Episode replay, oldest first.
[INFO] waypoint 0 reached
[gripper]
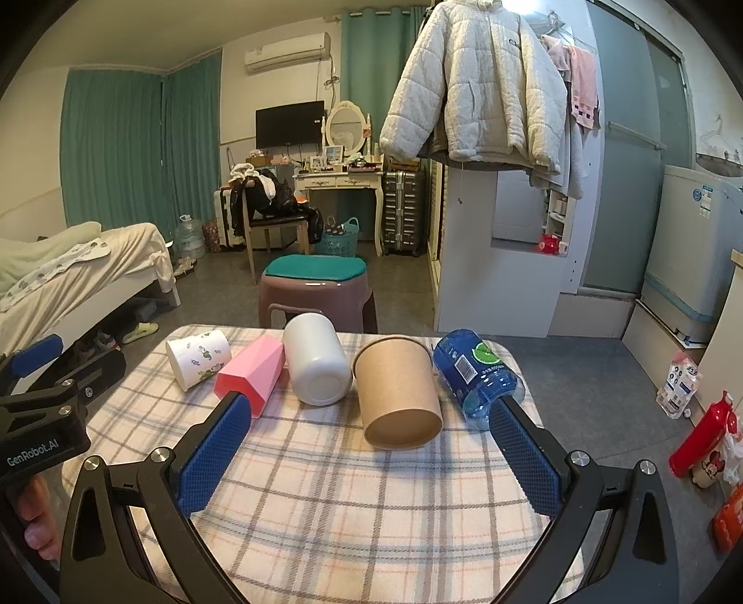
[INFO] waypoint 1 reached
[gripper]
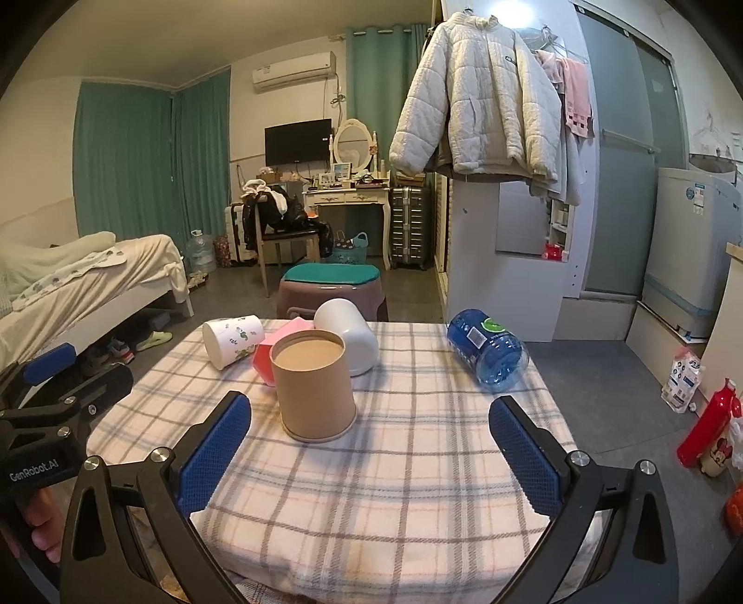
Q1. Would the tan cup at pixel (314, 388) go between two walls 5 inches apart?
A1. Yes.

